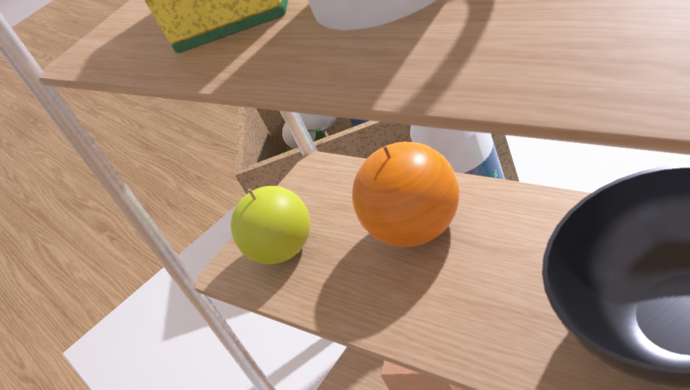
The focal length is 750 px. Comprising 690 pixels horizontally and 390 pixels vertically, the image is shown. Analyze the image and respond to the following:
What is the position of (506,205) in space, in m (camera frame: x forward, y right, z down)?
(0.573, 0.123, 0.008)

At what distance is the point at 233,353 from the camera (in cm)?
68.9

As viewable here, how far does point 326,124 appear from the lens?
882 mm

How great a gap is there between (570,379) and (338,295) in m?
0.19

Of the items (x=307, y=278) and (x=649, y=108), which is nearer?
(x=649, y=108)

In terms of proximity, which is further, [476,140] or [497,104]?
[476,140]

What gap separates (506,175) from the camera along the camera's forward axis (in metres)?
0.89

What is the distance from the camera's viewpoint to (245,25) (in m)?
0.44

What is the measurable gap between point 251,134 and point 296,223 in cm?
38.2

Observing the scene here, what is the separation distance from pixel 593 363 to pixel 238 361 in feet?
1.17

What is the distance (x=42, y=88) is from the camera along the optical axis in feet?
1.68

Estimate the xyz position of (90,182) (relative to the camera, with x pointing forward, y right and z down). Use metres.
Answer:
(2.814, -0.950, -0.047)

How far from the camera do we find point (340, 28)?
0.39 m

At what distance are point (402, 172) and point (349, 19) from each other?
17.0 cm

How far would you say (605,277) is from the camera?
0.47 m

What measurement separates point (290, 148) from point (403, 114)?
0.69 m

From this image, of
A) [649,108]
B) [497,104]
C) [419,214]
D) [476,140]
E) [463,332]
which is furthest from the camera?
[476,140]

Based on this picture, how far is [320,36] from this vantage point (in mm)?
396

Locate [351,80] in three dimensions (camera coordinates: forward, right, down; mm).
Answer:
(349, 3, -53)

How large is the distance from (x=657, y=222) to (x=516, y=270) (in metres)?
0.10

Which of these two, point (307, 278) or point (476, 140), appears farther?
point (476, 140)

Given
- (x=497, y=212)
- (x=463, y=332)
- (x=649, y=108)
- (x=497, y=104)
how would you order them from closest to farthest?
(x=649, y=108) → (x=497, y=104) → (x=463, y=332) → (x=497, y=212)

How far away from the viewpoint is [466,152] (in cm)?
72.7
